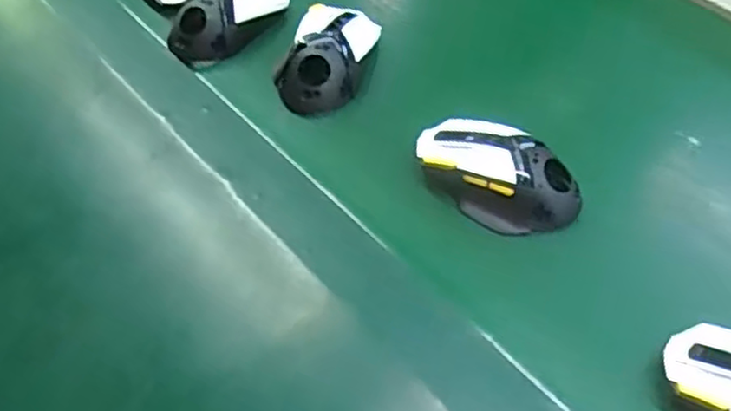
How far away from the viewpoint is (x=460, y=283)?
0.458 meters

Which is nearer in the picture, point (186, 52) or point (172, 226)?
point (172, 226)

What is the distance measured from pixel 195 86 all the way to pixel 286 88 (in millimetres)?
75

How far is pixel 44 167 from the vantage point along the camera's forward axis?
506mm

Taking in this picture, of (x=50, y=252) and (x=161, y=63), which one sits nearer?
(x=50, y=252)

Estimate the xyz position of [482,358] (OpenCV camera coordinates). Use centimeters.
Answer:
(7.1, 9.5, 42.9)

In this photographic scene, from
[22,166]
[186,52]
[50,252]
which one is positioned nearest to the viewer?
[50,252]

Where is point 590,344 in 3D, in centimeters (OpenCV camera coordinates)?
(14.1, 8.8, 44.5)

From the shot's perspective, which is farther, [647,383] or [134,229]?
[134,229]

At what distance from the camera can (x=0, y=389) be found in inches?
15.50

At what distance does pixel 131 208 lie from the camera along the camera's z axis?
0.490m

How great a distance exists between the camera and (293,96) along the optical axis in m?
0.544

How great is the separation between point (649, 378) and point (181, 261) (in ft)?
1.013

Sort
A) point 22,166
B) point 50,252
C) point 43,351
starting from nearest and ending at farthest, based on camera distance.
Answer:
point 43,351 → point 50,252 → point 22,166

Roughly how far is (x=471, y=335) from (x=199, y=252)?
0.632ft

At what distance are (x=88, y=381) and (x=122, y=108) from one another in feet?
0.749

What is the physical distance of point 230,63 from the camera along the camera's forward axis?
0.580m

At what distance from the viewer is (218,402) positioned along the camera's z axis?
40.9 centimetres

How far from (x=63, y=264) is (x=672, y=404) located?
39.2cm

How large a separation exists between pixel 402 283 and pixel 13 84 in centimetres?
37.2

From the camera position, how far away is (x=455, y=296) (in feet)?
1.481

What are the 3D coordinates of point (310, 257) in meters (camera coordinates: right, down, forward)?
(-0.038, 0.035, 0.463)

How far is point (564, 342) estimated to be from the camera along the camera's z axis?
44.3cm
